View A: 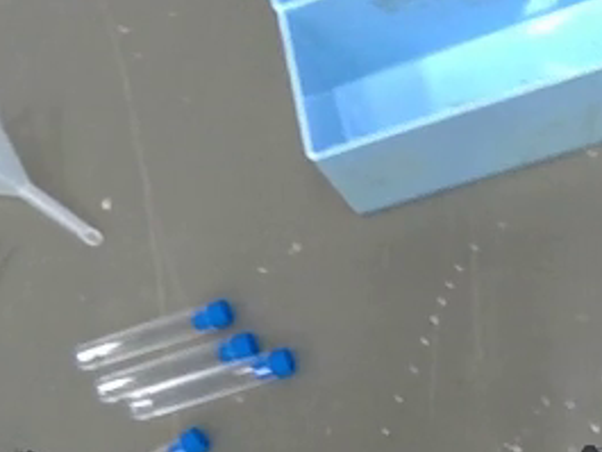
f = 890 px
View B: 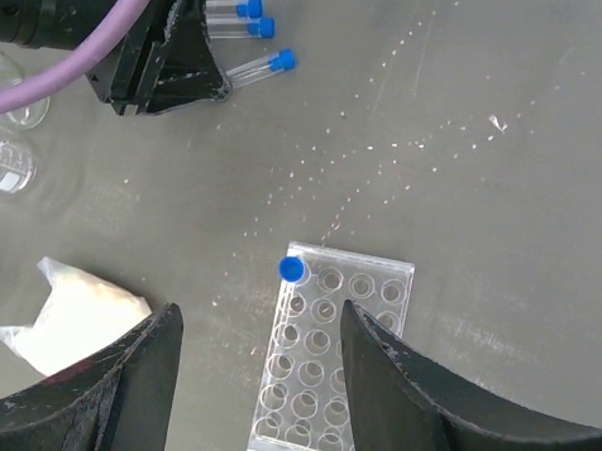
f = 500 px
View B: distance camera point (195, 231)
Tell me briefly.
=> The camera sees point (195, 231) at a depth of 0.345 metres.
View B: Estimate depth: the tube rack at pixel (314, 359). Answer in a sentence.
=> The depth at the tube rack at pixel (314, 359) is 0.322 metres.
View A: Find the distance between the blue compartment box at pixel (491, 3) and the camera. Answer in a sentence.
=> The range from the camera to the blue compartment box at pixel (491, 3) is 0.416 metres.
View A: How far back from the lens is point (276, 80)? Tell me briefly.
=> The camera is separated from point (276, 80) by 0.476 metres.
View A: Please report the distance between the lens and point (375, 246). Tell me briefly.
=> The depth at point (375, 246) is 0.420 metres.
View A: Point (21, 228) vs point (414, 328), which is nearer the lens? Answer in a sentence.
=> Of point (21, 228) and point (414, 328), the camera is closer to point (414, 328).
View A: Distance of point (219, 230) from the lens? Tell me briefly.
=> The depth at point (219, 230) is 0.452 metres.
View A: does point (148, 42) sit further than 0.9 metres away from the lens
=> No
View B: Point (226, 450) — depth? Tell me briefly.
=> The distance from the camera to point (226, 450) is 0.320 metres.
